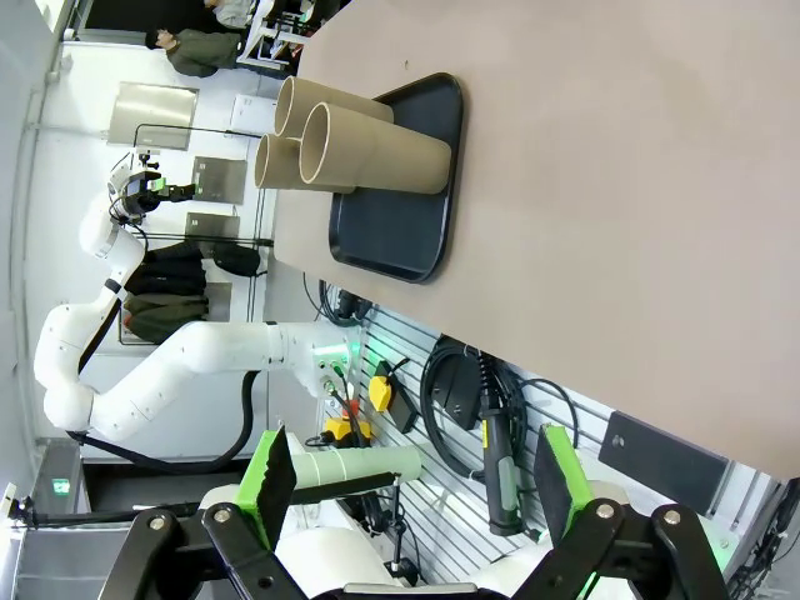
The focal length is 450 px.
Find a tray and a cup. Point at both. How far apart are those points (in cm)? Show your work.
Tray: at (384, 231), depth ≈ 63.6 cm
Cup: at (348, 149), depth ≈ 42.3 cm
Offset across the image ≈ 5.3 cm
Depth offset = 63.6 - 42.3 = 21.3 cm
Straight-line distance = sqrt(offset across the image^2 + depth offset^2) = sqrt(5.3^2 + 21.3^2) = 21.9 cm
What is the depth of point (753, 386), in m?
0.226
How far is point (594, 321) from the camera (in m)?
0.342
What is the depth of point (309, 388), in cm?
104.7
